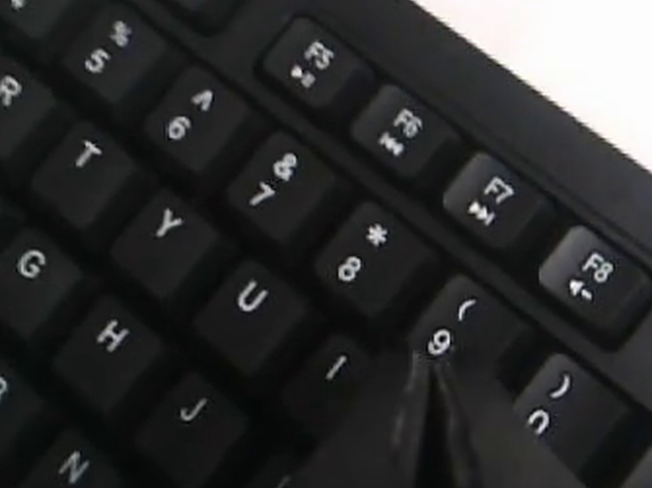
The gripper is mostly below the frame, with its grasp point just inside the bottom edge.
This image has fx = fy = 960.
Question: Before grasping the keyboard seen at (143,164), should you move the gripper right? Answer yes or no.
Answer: No

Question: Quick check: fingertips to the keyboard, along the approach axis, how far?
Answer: I'd say 0.053 m.

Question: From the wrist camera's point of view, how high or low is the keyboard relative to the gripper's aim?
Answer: Around 0.023 m up, I think.

